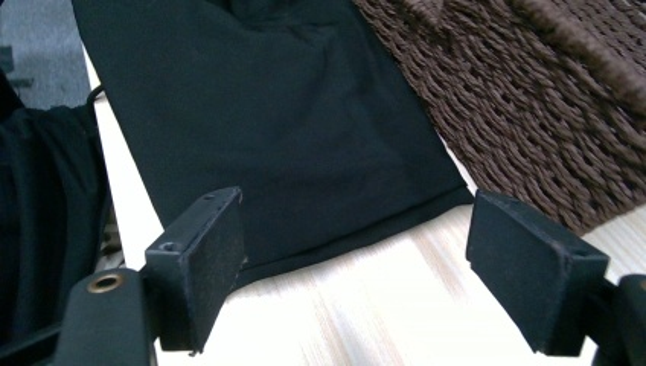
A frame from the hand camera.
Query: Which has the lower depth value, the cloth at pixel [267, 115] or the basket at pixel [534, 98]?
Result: I'd say the basket.
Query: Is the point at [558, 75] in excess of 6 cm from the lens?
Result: yes
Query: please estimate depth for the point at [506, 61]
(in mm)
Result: About 176 mm from the camera.
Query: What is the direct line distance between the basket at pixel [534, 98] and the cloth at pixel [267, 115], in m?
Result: roughly 0.157 m
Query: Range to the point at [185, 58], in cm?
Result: Roughly 24.2 cm.
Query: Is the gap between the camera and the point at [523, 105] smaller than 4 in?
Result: no
